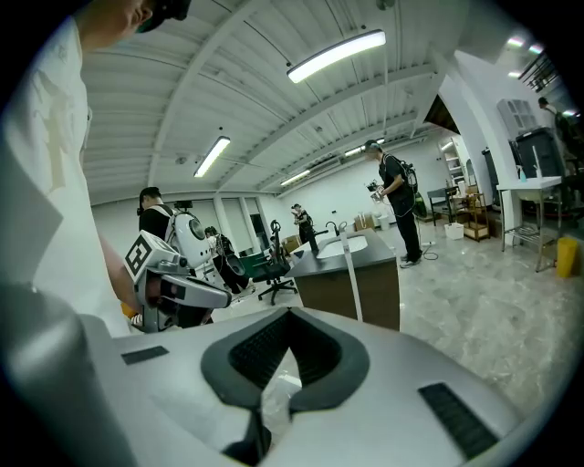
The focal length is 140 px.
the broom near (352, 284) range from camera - 48.1 cm
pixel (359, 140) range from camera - 301.9 cm
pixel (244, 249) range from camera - 432.7 cm
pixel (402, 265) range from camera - 160.7 cm
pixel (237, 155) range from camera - 271.3 cm
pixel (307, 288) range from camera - 65.1 cm
